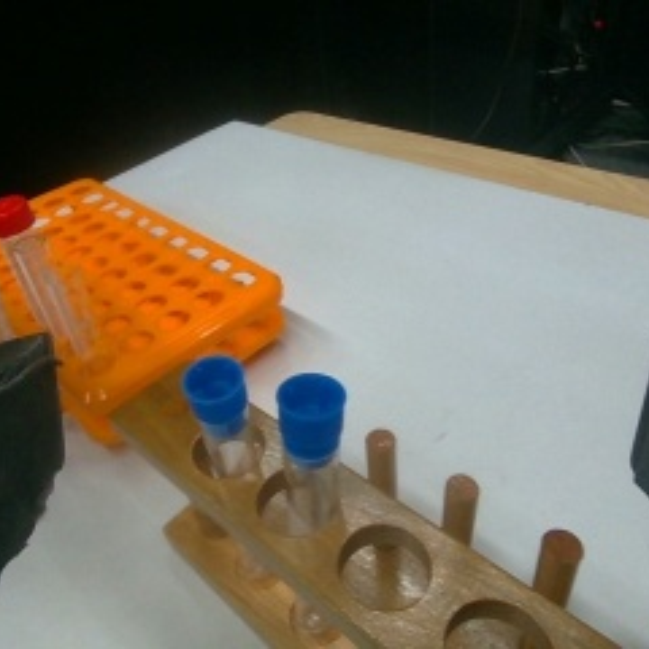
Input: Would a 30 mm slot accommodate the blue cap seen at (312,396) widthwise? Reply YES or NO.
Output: YES
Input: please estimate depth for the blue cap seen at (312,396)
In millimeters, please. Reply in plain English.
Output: The range from the camera to the blue cap seen at (312,396) is 141 mm.
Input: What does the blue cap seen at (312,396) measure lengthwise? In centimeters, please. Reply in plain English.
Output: The maximum extent of the blue cap seen at (312,396) is roughly 2.2 cm.
